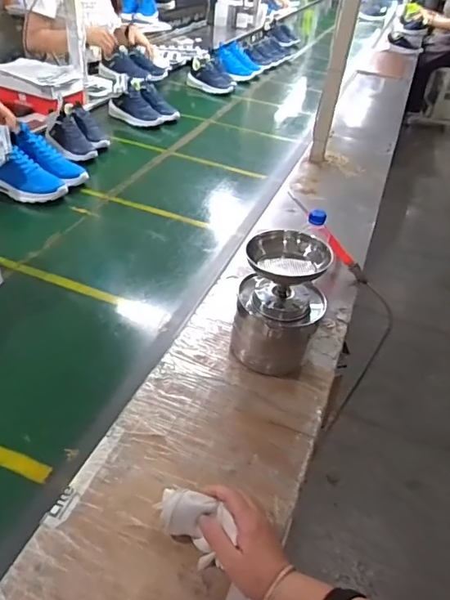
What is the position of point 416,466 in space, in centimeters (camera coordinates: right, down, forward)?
(61.1, 53.0, 151.8)

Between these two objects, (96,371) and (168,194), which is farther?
(168,194)

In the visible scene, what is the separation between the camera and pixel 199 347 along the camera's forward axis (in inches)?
32.10

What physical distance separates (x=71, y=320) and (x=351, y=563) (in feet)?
3.149

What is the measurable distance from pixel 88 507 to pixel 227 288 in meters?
0.504

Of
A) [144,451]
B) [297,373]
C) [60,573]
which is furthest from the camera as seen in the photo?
[297,373]

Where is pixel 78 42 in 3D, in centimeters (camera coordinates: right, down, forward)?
(-51.3, -90.4, 167.5)

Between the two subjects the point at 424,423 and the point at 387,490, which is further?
the point at 424,423

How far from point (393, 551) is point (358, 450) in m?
0.303

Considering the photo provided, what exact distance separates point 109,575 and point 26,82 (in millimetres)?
1554

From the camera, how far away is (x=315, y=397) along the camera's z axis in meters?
0.762

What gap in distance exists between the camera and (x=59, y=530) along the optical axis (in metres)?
0.547

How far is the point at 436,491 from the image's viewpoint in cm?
146.0

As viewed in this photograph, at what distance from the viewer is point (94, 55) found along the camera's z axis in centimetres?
210.7

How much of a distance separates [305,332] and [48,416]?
46.0 centimetres

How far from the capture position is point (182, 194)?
141.6 centimetres

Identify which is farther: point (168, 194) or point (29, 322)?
point (168, 194)

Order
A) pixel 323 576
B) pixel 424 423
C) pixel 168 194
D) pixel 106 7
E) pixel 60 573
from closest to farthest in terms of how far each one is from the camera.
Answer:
pixel 60 573 → pixel 323 576 → pixel 168 194 → pixel 424 423 → pixel 106 7

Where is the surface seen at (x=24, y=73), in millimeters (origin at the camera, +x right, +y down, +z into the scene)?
(-676, -762, 1605)

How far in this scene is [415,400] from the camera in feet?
5.410

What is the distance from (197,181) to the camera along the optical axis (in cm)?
150.7

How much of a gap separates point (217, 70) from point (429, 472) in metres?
1.927

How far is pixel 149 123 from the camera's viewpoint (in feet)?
5.421
